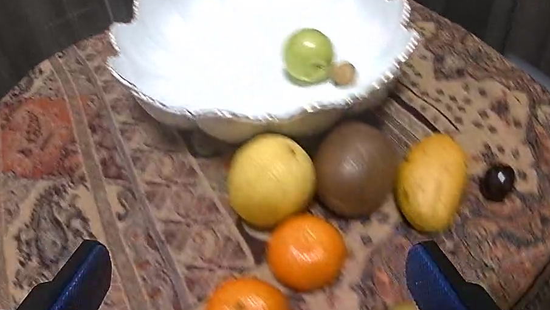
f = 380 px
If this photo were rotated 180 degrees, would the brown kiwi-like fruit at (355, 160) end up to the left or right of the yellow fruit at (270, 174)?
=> left
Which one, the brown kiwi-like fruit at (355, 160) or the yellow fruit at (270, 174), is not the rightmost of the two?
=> the yellow fruit
